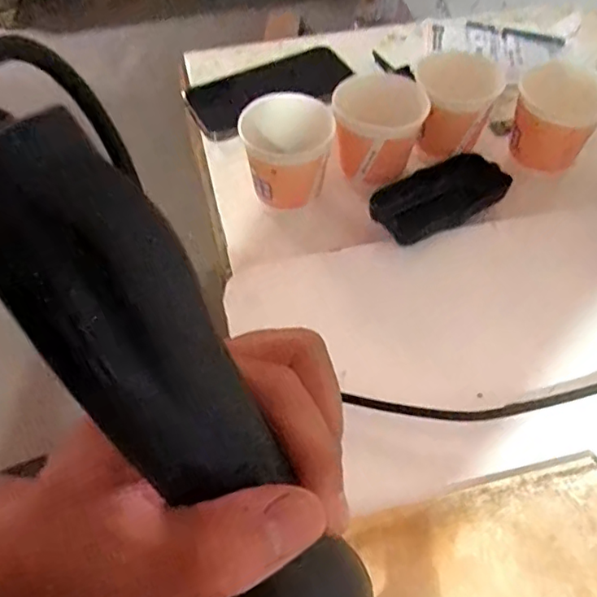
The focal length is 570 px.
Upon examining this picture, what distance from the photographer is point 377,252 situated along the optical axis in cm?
42.2

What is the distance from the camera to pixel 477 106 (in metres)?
0.446

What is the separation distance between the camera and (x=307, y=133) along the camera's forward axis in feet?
1.421

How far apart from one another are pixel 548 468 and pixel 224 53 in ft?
1.641

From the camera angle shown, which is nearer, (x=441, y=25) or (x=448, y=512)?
(x=448, y=512)

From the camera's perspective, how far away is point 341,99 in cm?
42.9

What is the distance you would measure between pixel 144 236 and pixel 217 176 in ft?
1.136

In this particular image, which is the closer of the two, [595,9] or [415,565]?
[415,565]

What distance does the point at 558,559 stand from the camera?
29.5cm

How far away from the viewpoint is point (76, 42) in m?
1.835

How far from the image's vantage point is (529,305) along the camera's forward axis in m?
0.404

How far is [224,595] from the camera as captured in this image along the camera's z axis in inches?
5.38

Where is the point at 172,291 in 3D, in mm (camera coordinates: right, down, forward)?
(-36, -2, 166)

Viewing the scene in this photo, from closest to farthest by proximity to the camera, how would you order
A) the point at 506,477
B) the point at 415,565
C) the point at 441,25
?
1. the point at 415,565
2. the point at 506,477
3. the point at 441,25

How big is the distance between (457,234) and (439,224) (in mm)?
15

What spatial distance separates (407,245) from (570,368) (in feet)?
0.457

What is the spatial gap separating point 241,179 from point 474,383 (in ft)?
0.831

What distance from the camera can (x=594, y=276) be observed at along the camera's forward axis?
41.7cm

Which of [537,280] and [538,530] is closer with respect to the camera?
[538,530]

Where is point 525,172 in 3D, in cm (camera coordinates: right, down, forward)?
(18.7, -10.4, 47.1)

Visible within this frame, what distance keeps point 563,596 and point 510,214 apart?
27.0 cm

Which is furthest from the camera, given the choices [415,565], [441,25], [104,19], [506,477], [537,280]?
[104,19]

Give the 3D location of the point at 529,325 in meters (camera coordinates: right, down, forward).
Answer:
(0.159, 0.019, 0.394)
